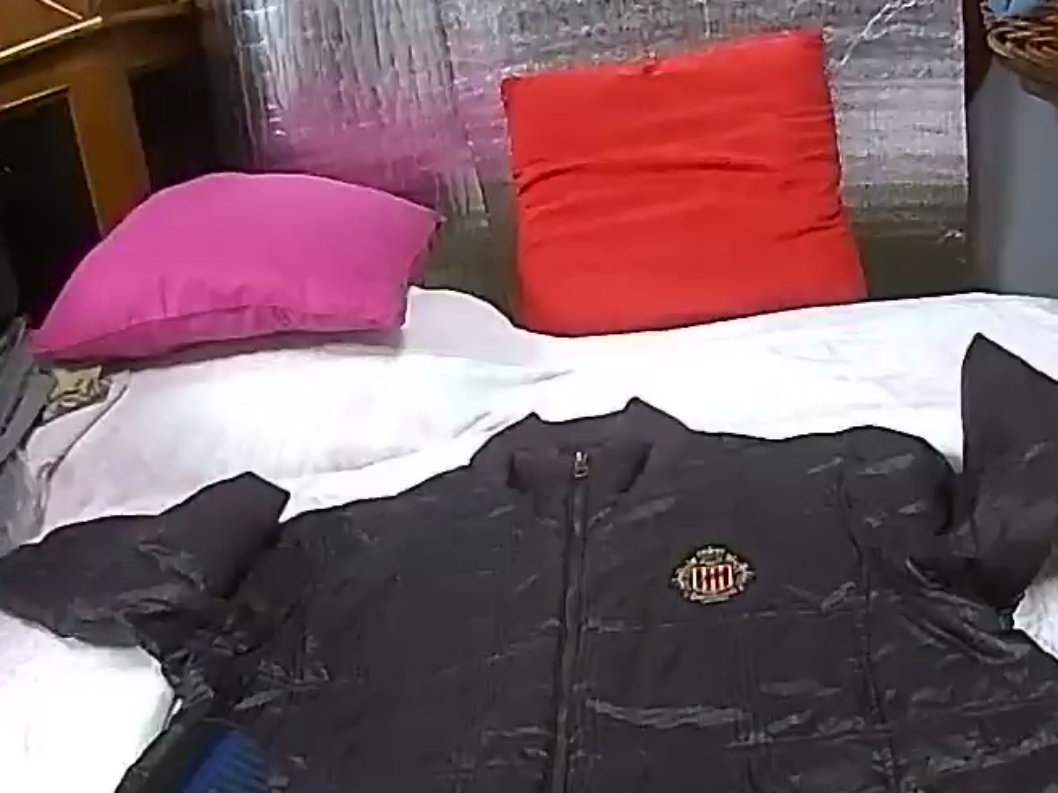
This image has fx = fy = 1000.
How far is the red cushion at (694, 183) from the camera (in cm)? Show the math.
True size ≈ 38.4 cm
Edge pixels: (517, 208), (838, 164)
Size in the image = √((838 − 517)² + (208 − 164)²) = 324 px
Distance = focal length × true size / size in the image = 1000 × 38.4 / 324 = 118.5 cm
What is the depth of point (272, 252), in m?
0.877
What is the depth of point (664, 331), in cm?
101.0
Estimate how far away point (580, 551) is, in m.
0.579
